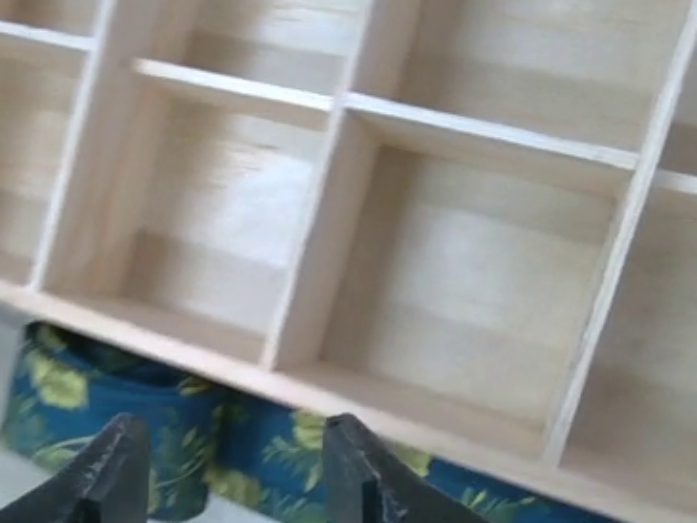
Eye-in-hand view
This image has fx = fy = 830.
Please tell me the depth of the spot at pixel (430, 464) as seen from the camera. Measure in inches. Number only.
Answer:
9.6
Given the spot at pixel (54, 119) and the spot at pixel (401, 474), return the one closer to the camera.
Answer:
spot at pixel (401, 474)
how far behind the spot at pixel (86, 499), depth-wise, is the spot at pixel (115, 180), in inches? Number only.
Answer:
6.6
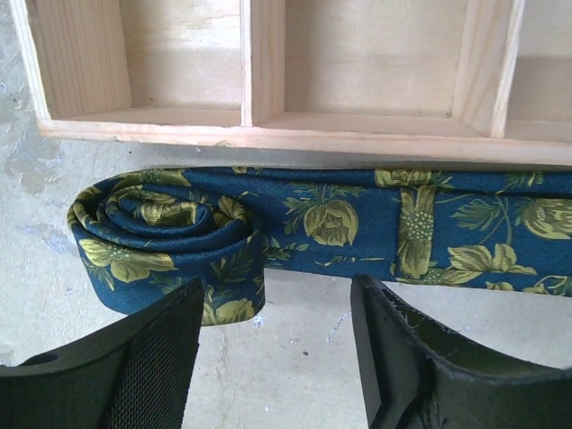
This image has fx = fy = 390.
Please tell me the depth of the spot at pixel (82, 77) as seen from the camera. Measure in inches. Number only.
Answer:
6.0
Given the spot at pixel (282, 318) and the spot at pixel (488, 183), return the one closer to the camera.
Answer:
spot at pixel (488, 183)
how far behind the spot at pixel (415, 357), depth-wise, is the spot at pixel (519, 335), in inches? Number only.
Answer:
4.2
